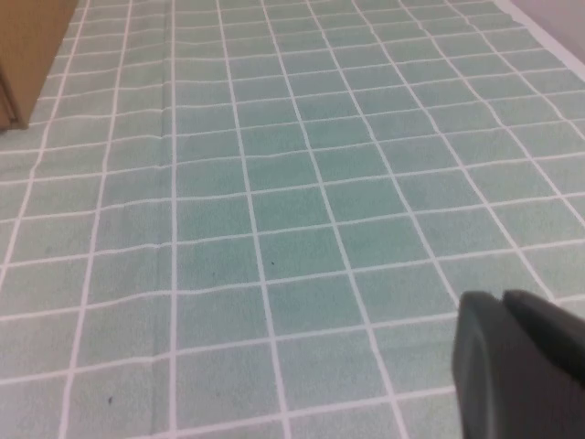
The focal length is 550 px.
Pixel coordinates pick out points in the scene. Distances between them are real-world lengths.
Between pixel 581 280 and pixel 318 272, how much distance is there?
0.140 meters

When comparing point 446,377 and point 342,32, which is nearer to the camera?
point 446,377

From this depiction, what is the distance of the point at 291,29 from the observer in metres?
0.555

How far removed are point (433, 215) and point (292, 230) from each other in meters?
0.088

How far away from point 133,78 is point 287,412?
0.347 metres

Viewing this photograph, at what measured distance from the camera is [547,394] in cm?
6.8

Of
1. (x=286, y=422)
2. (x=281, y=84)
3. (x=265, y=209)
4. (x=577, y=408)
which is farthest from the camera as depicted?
(x=281, y=84)

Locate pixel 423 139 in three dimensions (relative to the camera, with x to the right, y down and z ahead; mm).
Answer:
(101, -63, 403)

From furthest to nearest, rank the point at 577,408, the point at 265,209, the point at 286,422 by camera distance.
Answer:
the point at 265,209, the point at 286,422, the point at 577,408

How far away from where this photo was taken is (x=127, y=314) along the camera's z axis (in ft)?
0.943

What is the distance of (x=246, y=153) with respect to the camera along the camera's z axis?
15.56 inches

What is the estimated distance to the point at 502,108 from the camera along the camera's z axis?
432 millimetres

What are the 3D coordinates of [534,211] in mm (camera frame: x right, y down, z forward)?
(152, -8, 340)

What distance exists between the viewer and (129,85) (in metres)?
0.475

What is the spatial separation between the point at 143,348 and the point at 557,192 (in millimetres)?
268

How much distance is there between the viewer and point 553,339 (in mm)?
90

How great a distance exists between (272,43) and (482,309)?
47.3cm

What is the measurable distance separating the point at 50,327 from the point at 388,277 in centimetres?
17.8

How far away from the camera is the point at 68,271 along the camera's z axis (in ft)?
1.022

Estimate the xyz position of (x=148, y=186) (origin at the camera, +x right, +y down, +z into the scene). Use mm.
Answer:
(-91, -26, 369)

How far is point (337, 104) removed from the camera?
17.46 inches

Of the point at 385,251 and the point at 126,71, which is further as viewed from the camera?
the point at 126,71

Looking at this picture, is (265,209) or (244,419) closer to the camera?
(244,419)
